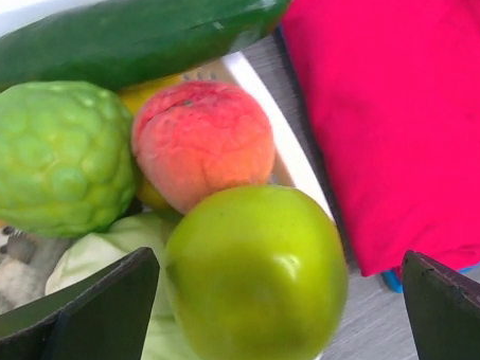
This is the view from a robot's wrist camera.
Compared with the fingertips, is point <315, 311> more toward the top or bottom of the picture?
Point <315, 311> is nearer the bottom of the picture than the fingertips.
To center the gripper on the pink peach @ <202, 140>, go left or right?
For the pink peach @ <202, 140>, it's left.
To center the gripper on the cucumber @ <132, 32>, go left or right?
For the cucumber @ <132, 32>, it's left.
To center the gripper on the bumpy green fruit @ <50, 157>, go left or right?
For the bumpy green fruit @ <50, 157>, it's left.
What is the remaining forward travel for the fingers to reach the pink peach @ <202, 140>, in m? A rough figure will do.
Still 0.05 meters.
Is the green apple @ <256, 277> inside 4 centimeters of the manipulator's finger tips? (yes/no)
yes
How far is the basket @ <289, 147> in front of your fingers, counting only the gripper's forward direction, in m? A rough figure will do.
About 0.07 meters, forward only.
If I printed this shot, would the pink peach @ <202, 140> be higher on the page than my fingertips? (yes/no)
Yes.
